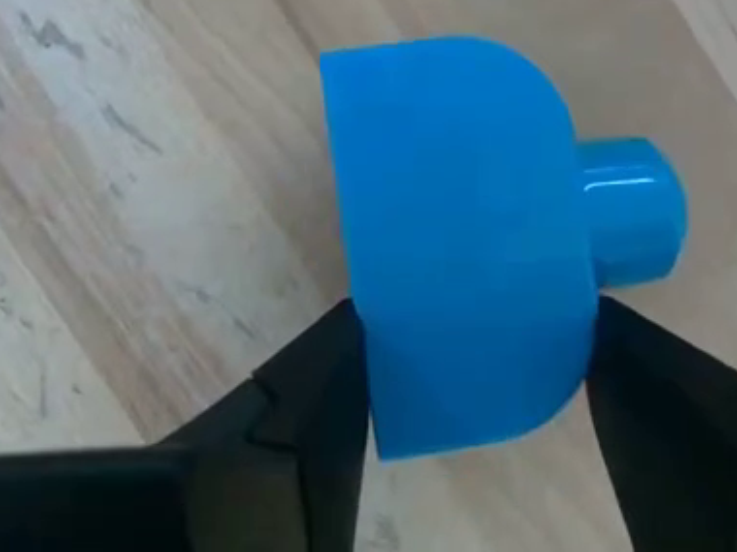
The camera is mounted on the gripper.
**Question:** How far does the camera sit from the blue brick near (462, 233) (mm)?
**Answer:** 94 mm

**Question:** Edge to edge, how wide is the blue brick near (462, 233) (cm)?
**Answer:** 5.6 cm

